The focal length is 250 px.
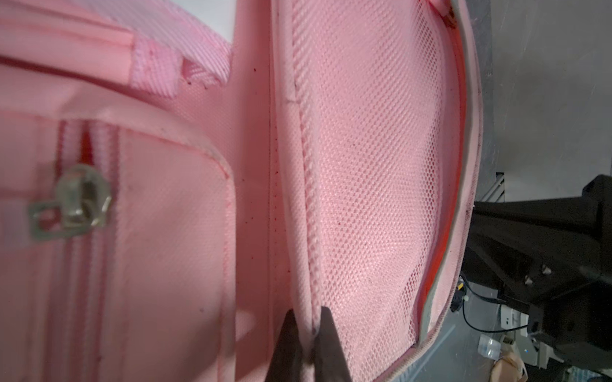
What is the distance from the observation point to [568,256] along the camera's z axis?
14.2 centimetres

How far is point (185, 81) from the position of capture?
0.223ft

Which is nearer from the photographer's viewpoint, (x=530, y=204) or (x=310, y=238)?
(x=310, y=238)

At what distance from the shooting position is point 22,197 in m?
0.048

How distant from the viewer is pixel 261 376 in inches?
3.80

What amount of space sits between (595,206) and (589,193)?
0.015m

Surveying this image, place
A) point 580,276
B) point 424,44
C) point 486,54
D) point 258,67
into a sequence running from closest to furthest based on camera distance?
point 258,67 → point 424,44 → point 580,276 → point 486,54

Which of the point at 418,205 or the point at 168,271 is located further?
the point at 418,205

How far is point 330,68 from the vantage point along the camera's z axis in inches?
3.36

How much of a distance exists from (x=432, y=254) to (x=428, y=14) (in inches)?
4.86

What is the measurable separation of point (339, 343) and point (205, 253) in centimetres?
4.7

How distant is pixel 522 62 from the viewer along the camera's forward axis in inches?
20.70

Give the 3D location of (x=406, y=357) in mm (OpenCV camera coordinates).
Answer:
(56, 86, 137)

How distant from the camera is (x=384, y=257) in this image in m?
0.113

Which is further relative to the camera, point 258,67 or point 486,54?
point 486,54

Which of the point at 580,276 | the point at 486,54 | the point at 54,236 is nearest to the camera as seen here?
the point at 54,236

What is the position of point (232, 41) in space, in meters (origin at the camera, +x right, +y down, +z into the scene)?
(-0.021, -0.041, 0.071)

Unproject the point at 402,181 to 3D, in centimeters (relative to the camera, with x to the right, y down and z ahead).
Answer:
(4.6, -0.4, 11.6)

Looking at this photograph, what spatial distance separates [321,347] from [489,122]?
0.642 metres

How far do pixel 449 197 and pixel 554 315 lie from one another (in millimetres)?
106

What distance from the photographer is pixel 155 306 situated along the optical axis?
0.217ft

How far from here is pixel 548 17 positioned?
0.476 meters

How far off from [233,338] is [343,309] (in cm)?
4.5
